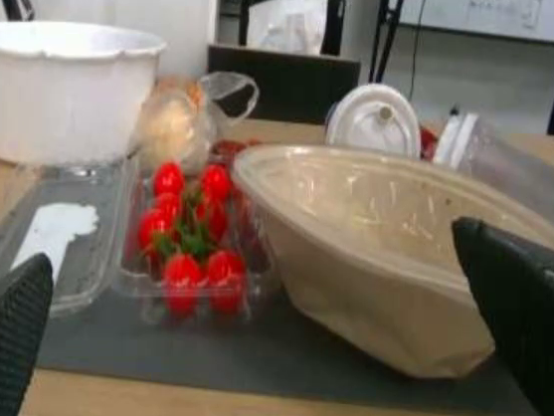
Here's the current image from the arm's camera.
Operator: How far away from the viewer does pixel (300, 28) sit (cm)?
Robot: It's about 77.0cm away.
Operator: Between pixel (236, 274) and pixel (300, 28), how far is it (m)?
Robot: I'd say 0.534m.
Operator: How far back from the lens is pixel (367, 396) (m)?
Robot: It's 0.266m away.
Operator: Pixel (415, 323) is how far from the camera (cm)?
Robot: 25.0cm.
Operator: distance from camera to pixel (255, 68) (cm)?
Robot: 72.6cm.
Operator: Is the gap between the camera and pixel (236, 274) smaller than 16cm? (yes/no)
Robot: No
